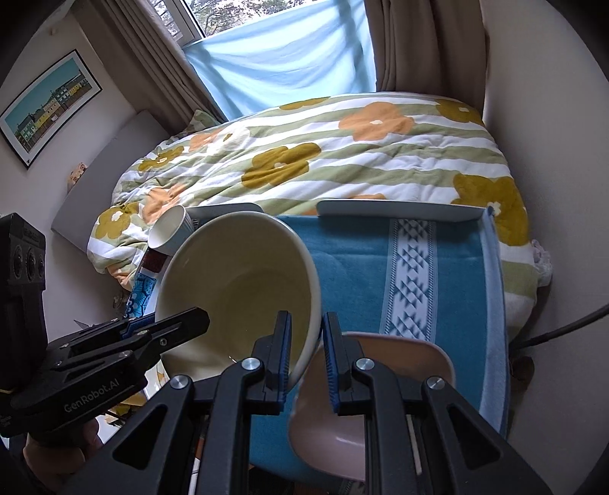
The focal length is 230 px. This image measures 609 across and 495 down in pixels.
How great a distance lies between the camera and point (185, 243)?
0.138m

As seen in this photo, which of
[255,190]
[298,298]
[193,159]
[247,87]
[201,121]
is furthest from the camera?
[201,121]

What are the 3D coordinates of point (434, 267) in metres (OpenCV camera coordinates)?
(0.171, 0.011, 0.278)

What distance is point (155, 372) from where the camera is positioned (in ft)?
0.955

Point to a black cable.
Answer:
(562, 331)

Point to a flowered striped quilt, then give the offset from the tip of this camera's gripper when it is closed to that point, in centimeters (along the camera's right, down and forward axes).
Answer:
(342, 152), offset (12.4, -39.1, 59.2)

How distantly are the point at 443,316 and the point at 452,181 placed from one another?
47.4 centimetres

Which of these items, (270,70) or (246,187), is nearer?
(246,187)

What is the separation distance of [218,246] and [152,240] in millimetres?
398

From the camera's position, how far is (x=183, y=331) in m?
0.111

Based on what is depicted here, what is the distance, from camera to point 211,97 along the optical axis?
4.159 ft

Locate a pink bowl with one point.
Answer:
(342,425)

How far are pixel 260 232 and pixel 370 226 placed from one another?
245 millimetres

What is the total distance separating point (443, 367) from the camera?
174 millimetres

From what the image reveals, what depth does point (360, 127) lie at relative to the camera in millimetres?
767

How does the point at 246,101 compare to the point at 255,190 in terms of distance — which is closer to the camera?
the point at 255,190

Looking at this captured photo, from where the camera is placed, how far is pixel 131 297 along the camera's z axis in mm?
401

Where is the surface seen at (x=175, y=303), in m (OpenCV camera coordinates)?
(-0.087, 0.030, 0.139)

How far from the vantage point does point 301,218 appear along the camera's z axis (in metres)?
0.384

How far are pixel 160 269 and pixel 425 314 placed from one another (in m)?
0.506
